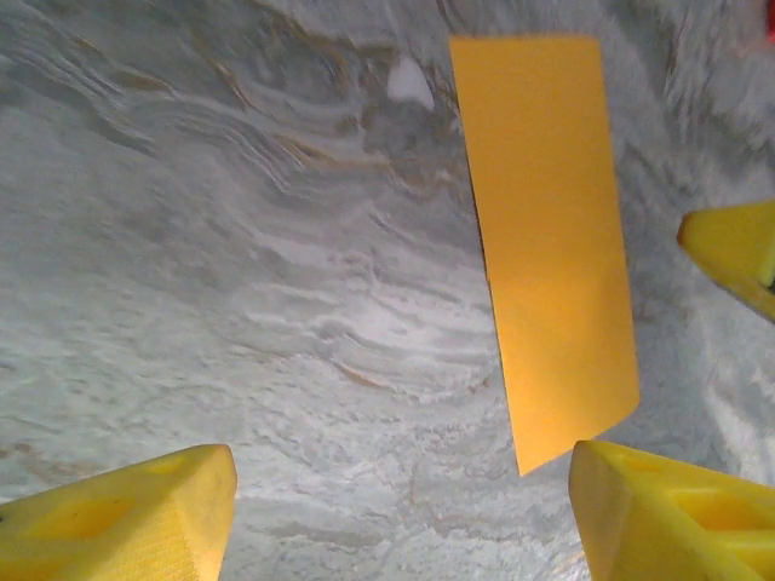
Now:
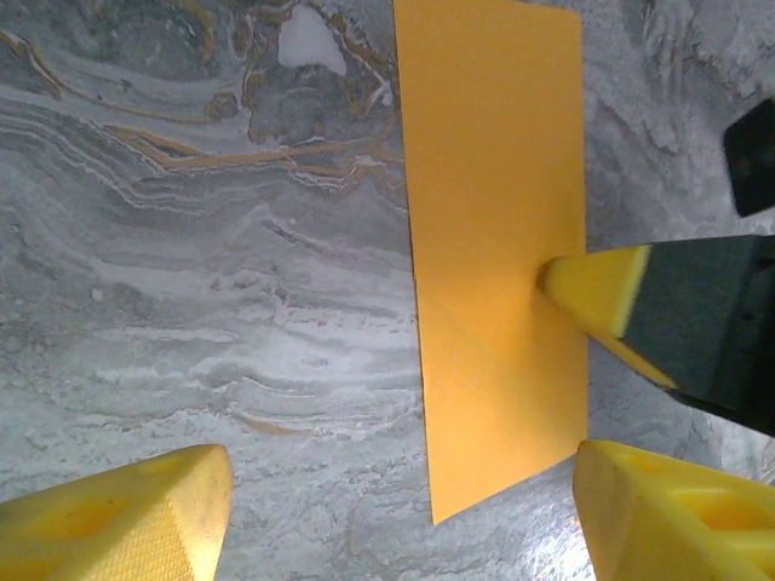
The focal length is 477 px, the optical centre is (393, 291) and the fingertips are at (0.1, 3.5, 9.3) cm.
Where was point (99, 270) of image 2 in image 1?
[256, 237]
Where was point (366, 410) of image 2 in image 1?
[432, 378]
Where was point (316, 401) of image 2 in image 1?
[395, 363]
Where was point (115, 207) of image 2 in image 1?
[271, 192]
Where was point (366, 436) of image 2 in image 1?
[431, 400]
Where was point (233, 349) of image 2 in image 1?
[339, 310]
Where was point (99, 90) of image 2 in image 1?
[271, 108]
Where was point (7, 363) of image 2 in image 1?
[192, 297]
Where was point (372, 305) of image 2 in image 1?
[442, 290]
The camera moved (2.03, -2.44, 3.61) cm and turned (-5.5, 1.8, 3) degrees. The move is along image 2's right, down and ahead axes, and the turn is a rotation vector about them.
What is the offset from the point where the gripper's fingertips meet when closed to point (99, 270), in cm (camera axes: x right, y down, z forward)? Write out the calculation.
Match in image 1: (256, 237)
Lens distortion: small
With the camera's turn undone = (256, 237) rotated by (5.5, -1.8, -3) degrees = (233, 197)
Disparity in x = 233 − 99 = 134 px
Pixels from centre = 233 − 393 = -160 px
Depth = (focal length × move right − pixels from centre × move ahead) / disparity = (477 × 2.03 − (-160) × 3.61) / 134 = (968.31 − (-577.6)) / 134 = 1545.91 / 134 = 11.5 cm
Right of the camera = (x − centre x) × depth / focal length = (99 − 393) × 11.5 / 477 = -7.1 cm
Down from the camera = (y − centre y) × depth / focal length = (270 − 291) × 11.5 / 477 = -0.5 cm
Offset = (right, down, depth) − fingertips = (-7.1, -0.5, 11.5) − (0.1, 3.5, 9.3) = (-7.2, -4.0, 2.2) cm
Between the fingers? no
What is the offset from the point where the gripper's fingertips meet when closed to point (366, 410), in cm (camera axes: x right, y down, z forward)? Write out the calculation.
Match in image 1: (432, 378)
Lens distortion: small
With the camera's turn undone = (432, 378) rotated by (5.5, -1.8, -3) degrees = (420, 330)
Disparity in y = 330 − 410 = -80 px
Pixels from centre = 330 − 291 = 39 px
Depth = (focal length × move down − pixels from centre × move ahead) / disparity = (477 × (-2.44) − 39 × 3.61) / (-80) = (-1163.88 − 140.79) / (-80) = -1304.67 / (-80) = 16.3 cm
Right of the camera = (x − centre x) × depth / focal length = (366 − 393) × 16.3 / 477 = -0.9 cm
Down from the camera = (y − centre y) × depth / focal length = (410 − 291) × 16.3 / 477 = 4.1 cm
Offset = (right, down, depth) − fingertips = (-0.9, 4.1, 16.3) − (0.1, 3.5, 9.3) = (-1.0, 0.6, 7.0) cm
Between the fingers? no
